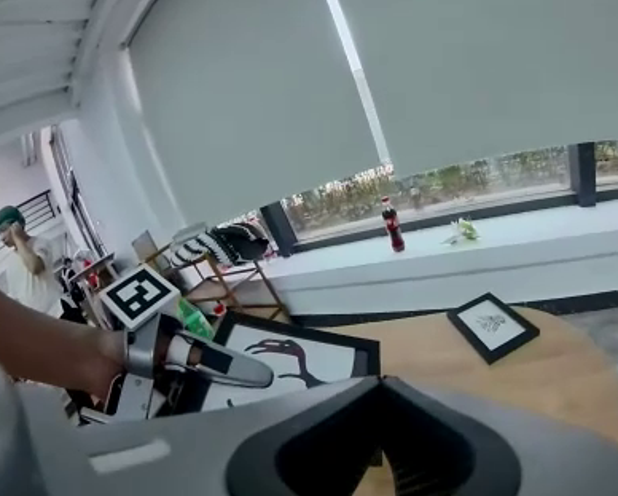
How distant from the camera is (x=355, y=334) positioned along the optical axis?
53.3 cm

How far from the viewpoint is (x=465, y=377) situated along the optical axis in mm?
293

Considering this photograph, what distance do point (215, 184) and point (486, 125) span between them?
1.576 meters

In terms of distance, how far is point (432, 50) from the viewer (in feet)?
2.242

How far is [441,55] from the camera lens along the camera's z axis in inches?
26.46

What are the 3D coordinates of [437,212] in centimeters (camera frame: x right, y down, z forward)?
(62.2, -18.5, 106.6)

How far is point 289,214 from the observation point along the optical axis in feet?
5.439

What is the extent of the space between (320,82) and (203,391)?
1157mm

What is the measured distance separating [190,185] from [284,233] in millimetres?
829

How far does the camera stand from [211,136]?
1.465 meters

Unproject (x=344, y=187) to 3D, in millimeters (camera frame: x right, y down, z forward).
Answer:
(193, -347, 1353)

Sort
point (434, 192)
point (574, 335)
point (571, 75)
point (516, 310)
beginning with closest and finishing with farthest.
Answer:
point (574, 335) → point (516, 310) → point (571, 75) → point (434, 192)

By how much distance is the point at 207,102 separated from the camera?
136.6 cm

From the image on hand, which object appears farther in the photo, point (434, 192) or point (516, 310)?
point (434, 192)

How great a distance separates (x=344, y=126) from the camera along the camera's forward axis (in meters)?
1.011

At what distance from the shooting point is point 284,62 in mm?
1022

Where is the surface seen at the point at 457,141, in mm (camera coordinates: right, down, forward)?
(554, -438, 778)

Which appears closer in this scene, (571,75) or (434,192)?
(571,75)

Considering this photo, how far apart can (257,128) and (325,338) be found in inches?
49.57

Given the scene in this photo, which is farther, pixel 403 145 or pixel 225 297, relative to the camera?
pixel 225 297

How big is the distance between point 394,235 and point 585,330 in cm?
91.4

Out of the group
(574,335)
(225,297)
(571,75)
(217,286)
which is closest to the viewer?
(574,335)

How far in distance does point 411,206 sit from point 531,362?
1050 mm
